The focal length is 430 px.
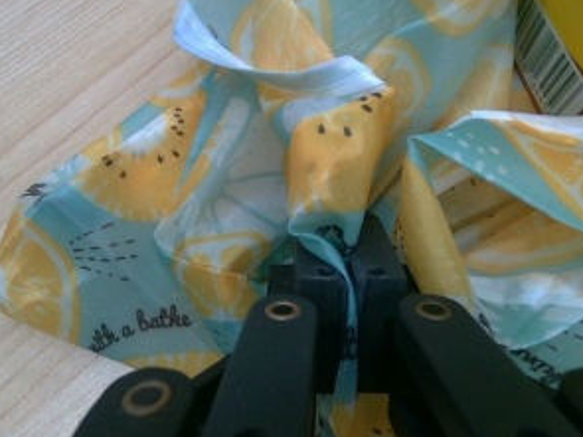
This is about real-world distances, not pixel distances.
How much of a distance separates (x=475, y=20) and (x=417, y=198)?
48 millimetres

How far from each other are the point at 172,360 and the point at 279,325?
4.2 centimetres

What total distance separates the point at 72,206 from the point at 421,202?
0.247ft

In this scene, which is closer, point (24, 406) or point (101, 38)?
point (24, 406)

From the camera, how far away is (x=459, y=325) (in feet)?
0.224

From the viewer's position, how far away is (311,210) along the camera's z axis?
3.44 inches

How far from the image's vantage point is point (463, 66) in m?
0.105

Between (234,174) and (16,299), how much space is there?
5.6 cm

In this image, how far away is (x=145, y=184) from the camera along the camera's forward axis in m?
0.098

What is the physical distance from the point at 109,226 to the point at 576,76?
0.121 metres

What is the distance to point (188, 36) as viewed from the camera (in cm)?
10.8

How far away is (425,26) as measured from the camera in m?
0.100

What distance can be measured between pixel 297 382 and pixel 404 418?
2.9 centimetres

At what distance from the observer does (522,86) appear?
116 mm

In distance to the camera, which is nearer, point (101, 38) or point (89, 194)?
point (89, 194)

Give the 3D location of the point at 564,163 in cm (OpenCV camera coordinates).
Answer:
(5.7, -1.2, 8.9)

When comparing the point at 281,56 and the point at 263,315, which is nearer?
the point at 263,315

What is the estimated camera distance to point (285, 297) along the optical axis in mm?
77

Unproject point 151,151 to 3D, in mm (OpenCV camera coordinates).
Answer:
(-33, -16, 99)

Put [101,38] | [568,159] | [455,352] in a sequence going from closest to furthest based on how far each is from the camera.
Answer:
[455,352], [568,159], [101,38]

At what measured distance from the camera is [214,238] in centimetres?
9.8

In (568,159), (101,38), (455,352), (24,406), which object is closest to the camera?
(455,352)

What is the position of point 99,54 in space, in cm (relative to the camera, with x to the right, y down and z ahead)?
(-6.6, -5.6, 14.6)
